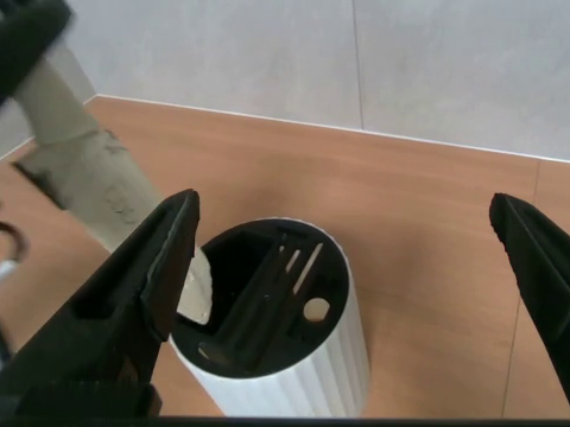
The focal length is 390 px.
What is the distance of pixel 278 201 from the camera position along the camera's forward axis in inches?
27.72

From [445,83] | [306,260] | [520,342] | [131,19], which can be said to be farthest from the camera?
[131,19]

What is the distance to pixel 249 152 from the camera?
0.834 meters

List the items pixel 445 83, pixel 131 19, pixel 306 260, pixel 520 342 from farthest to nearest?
pixel 131 19, pixel 445 83, pixel 520 342, pixel 306 260

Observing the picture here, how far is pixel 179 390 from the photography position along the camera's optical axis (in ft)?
1.556

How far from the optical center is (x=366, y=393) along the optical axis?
15.85 inches

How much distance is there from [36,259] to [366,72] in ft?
2.219

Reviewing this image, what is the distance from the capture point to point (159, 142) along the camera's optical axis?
3.087ft

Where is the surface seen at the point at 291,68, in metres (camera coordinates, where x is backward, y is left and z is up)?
(-0.731, -0.013, 0.275)

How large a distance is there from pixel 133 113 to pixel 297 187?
1.803 ft

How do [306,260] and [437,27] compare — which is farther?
[437,27]

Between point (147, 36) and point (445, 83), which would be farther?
point (147, 36)

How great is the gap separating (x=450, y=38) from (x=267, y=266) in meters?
0.457

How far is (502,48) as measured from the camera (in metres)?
0.524

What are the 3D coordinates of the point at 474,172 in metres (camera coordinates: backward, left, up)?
(-0.638, -0.324, 0.070)

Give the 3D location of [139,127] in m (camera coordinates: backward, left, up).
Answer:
(-0.982, 0.355, 0.212)

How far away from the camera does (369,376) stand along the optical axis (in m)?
0.440

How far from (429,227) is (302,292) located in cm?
34.6

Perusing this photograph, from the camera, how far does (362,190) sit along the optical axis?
67.7 centimetres

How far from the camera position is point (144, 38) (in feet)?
2.855

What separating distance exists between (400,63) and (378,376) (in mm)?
476

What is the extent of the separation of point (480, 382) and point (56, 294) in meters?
0.635

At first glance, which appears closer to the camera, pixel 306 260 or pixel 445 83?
pixel 306 260
